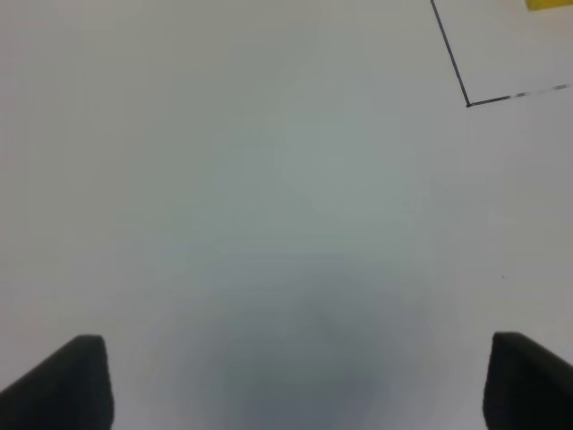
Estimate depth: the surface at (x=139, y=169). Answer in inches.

18.1 inches

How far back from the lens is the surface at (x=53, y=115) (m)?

0.484 meters

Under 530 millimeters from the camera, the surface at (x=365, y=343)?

yes

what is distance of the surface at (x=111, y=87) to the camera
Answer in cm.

49.0 centimeters

